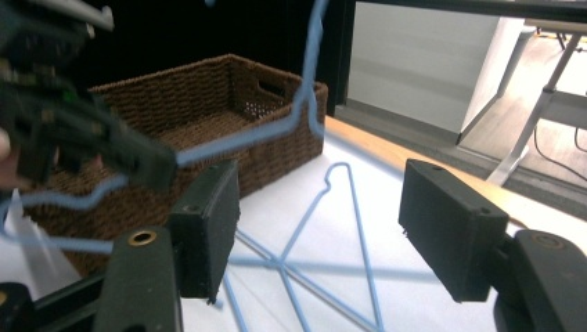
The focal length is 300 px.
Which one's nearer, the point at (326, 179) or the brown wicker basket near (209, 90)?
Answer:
point at (326, 179)
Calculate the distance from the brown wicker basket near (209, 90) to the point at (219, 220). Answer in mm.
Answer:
563
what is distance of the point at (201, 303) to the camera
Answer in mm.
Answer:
306
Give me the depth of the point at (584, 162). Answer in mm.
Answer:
1537
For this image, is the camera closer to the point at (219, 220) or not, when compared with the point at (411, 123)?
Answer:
Yes
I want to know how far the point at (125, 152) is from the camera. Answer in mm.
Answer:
197
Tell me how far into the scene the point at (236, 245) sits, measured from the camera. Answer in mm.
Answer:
365
